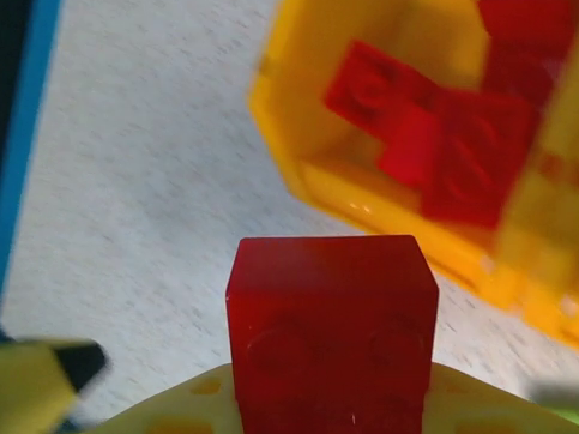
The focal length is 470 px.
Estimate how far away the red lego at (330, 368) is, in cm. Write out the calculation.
Real size: about 3.0 cm
Endpoints: (234, 368), (429, 368)
Size in pixels = 429 - 234 = 195 px
Distance from the camera = focal length * real size / size in pixels = 470 * 3.0 / 195 = 7.2 cm
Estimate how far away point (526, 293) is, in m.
0.153
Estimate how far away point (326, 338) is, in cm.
7.2
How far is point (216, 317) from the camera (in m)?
0.311
